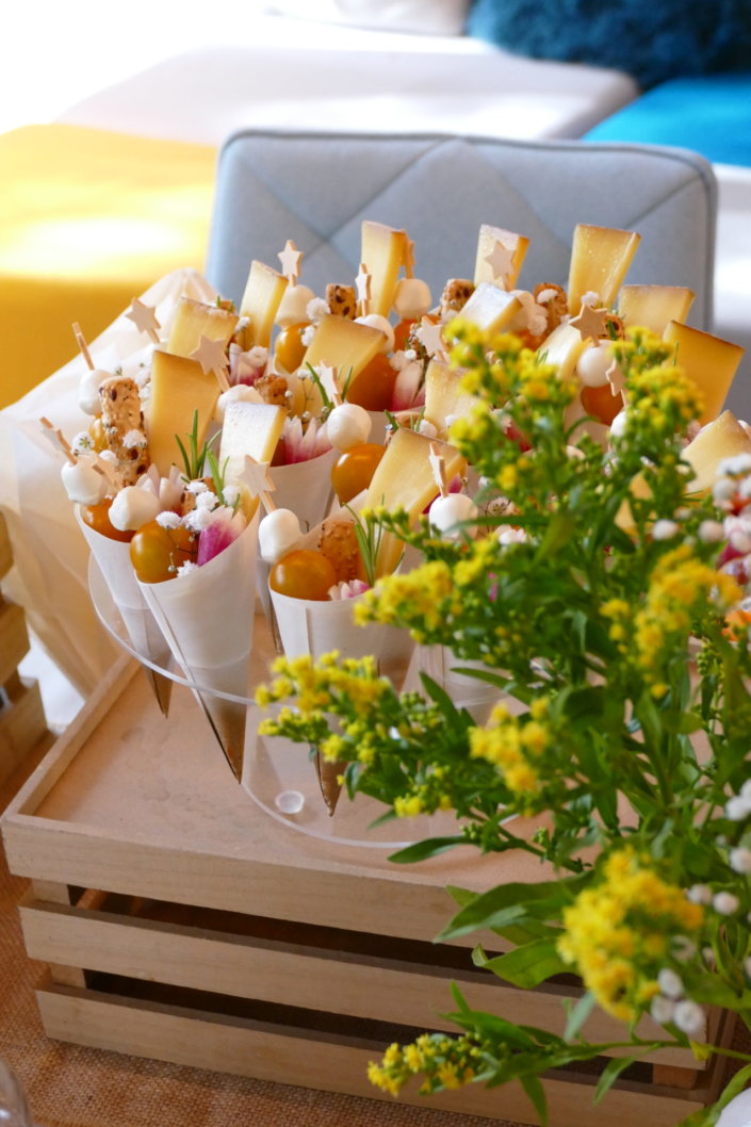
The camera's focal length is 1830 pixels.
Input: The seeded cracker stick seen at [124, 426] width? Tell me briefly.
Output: Around 21 mm across.
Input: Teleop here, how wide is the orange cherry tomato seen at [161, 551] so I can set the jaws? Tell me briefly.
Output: Around 31 mm across.
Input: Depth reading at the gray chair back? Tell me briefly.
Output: About 1469 mm.
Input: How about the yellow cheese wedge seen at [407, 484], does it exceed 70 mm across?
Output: No.
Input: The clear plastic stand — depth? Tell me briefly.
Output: The depth is 1036 mm.
